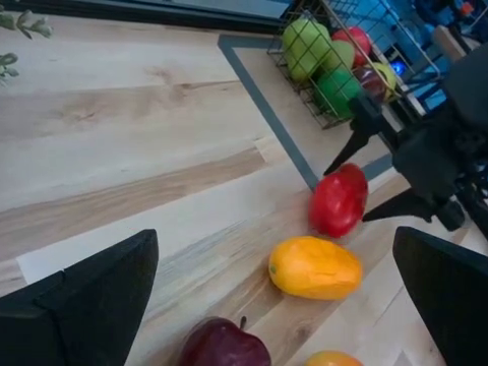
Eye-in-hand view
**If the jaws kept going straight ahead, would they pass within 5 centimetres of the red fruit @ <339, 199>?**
No

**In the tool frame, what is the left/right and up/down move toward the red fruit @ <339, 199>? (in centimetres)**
Right by 9.1 centimetres, down by 8.2 centimetres

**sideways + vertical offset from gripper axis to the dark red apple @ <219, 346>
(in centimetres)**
Left by 2.8 centimetres, down by 11.3 centimetres

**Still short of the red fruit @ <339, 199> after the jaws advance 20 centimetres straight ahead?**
Yes

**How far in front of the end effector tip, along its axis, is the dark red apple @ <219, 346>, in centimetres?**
6.7 centimetres

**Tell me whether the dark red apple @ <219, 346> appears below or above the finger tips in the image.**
Below

